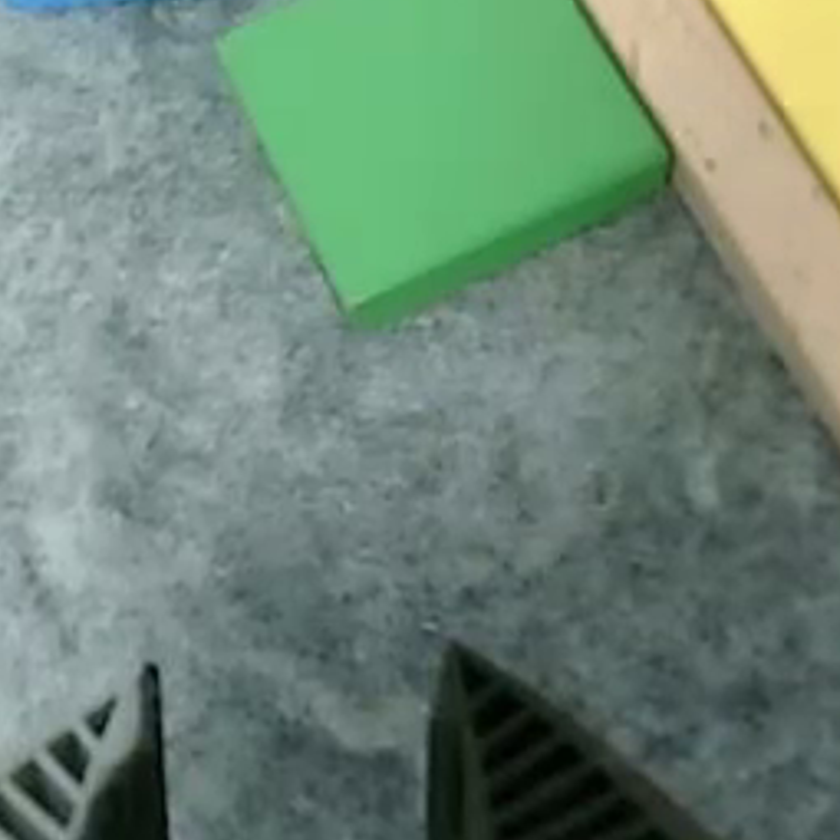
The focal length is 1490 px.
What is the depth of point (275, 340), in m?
0.155
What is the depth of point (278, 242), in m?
0.158
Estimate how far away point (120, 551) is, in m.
0.155
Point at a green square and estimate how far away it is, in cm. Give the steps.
Position in the image: (449, 107)
Endpoints: (285, 190), (598, 34)
Span in the image = √((598 - 285)² + (190 - 34)²) = 350 px
True span ≈ 3.4 cm
Distance = focal length × true span / span in the image = 1490 × 3.4 / 350 = 14.5 cm
